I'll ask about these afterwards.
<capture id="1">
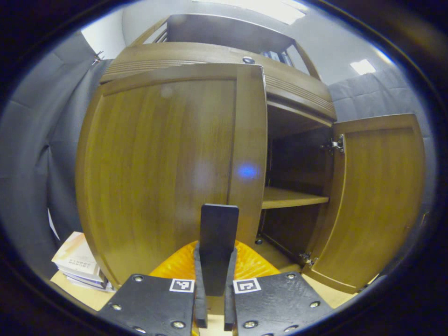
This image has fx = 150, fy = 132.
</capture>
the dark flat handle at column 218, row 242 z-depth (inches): 4.4
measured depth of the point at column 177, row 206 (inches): 6.2
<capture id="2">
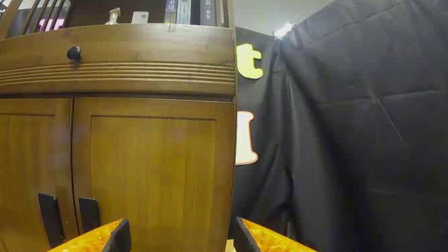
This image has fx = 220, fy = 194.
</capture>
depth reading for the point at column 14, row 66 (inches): 9.5
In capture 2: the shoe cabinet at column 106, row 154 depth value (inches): 11.7
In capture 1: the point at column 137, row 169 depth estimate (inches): 6.2
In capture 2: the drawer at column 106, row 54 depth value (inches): 11.5
